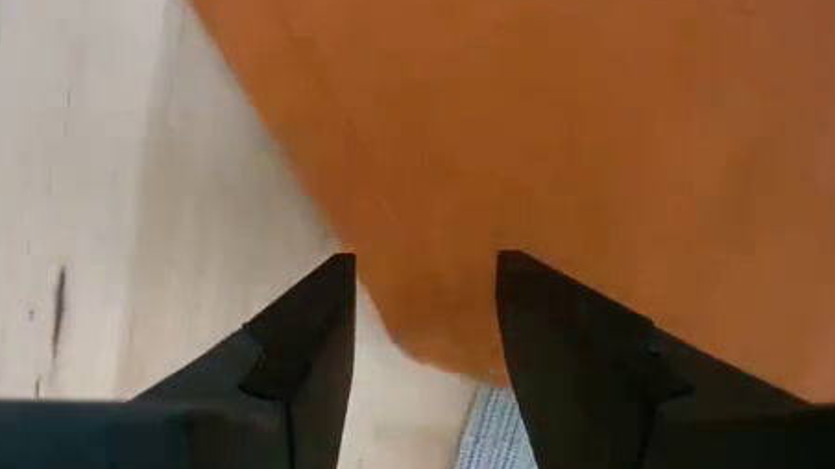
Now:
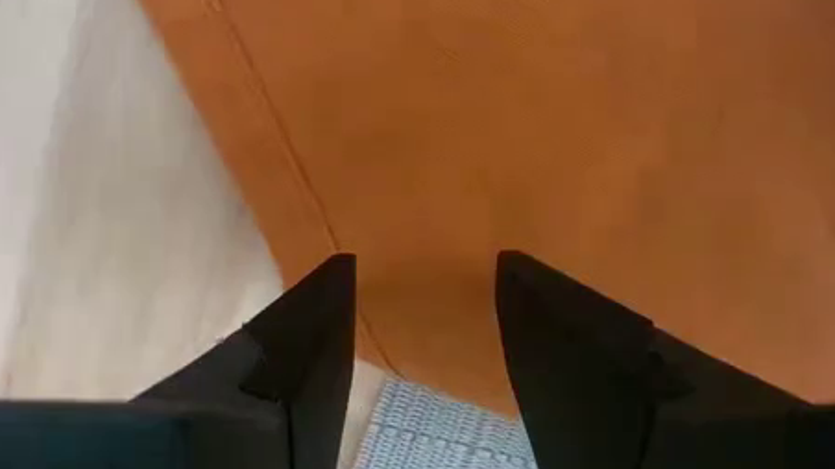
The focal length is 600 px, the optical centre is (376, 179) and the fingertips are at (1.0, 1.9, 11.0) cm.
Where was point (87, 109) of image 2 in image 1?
[173, 140]
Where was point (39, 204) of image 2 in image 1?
[137, 239]
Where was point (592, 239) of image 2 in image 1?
[679, 236]
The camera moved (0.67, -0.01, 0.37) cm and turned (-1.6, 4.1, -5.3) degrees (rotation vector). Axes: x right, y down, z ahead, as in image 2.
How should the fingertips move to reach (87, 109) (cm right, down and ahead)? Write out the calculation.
Match in image 1: (173, 140)
Lens distortion: small
Without the rotation = (173, 140) rotated by (1.6, -4.1, 5.3) degrees = (129, 101)
Shift in x = 129 − 87 = 42 px
Pixels from centre = 129 − 376 = -247 px
Depth = (focal length × move right − pixels from centre × move ahead) ÷ shift = (600 × 0.67 − (-247) × 0.37) ÷ 42 = (402 − (-91.39)) ÷ 42 = 493.39 ÷ 42 = 11.7 cm
Right of the camera = (x − centre x) × depth ÷ focal length = (87 − 376) × 11.7 ÷ 600 = -5.6 cm
Down from the camera = (y − centre y) × depth ÷ focal length = (109 − 179) × 11.7 ÷ 600 = -1.4 cm
Offset = (right, down, depth) − fingertips = (-5.6, -1.4, 11.7) − (1.0, 1.9, 11.0) = (-6.6, -3.3, 0.7) cm
Would closing now pinch that exact spot? no
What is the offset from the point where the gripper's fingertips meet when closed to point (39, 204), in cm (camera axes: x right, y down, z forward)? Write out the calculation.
Match in image 1: (137, 239)
Lens distortion: small
Without the rotation = (137, 239) rotated by (1.6, -4.1, 5.3) degrees = (82, 199)
Shift in x = 82 − 39 = 43 px
Pixels from centre = 82 − 376 = -294 px
Depth = (focal length × move right − pixels from centre × move ahead) ÷ shift = (600 × 0.67 − (-294) × 0.37) ÷ 43 = (402 − (-108.78)) ÷ 43 = 510.78 ÷ 43 = 11.9 cm
Right of the camera = (x − centre x) × depth ÷ focal length = (39 − 376) × 11.9 ÷ 600 = -6.7 cm
Down from the camera = (y − centre y) × depth ÷ focal length = (204 − 179) × 11.9 ÷ 600 = 0.5 cm
Offset = (right, down, depth) − fingertips = (-6.7, 0.5, 11.9) − (1.0, 1.9, 11.0) = (-7.7, -1.4, 0.9) cm
Would closing now pinch that exact spot? no
